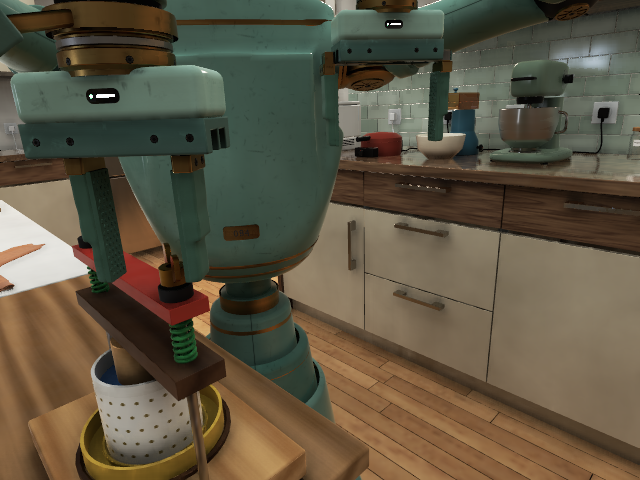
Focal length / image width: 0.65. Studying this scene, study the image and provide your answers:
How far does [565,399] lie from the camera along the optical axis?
1399 mm

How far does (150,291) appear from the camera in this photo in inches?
12.46

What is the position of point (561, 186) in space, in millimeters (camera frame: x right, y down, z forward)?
(712, -158, 1235)

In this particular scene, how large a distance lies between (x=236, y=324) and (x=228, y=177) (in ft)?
1.010

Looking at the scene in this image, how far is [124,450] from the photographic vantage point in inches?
14.83

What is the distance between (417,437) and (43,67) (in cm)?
149.6

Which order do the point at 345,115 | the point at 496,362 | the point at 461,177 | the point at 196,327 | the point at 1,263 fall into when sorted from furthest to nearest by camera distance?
1. the point at 196,327
2. the point at 345,115
3. the point at 496,362
4. the point at 461,177
5. the point at 1,263

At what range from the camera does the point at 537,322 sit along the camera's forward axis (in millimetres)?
1406

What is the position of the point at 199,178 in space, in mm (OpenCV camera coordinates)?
(-77, -39, 266)

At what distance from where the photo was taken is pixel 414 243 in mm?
1688

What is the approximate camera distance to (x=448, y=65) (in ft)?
1.483

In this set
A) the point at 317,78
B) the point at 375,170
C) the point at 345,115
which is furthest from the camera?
the point at 345,115

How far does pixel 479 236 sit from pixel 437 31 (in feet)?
3.802

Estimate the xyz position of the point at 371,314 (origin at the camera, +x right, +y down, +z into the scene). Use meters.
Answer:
(0.240, 0.348, 1.955)

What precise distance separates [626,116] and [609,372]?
0.990 meters

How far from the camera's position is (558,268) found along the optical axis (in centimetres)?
131.8

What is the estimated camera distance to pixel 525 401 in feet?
5.147

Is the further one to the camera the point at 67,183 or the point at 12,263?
the point at 67,183

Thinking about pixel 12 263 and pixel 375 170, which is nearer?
pixel 12 263

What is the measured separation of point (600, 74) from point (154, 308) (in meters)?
1.945

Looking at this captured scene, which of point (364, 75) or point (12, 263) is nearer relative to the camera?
point (364, 75)

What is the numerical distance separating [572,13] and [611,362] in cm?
113.5

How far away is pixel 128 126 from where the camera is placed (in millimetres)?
237
